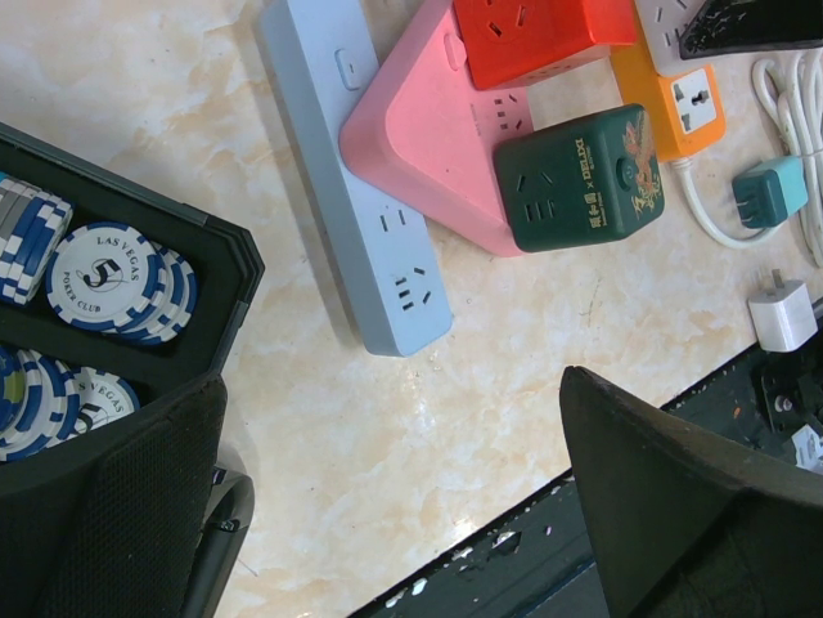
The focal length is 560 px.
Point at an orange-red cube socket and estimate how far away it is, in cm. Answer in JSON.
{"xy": [533, 39], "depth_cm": 24.0}
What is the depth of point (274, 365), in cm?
28.0
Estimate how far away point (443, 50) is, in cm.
25.3
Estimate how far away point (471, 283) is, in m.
0.326
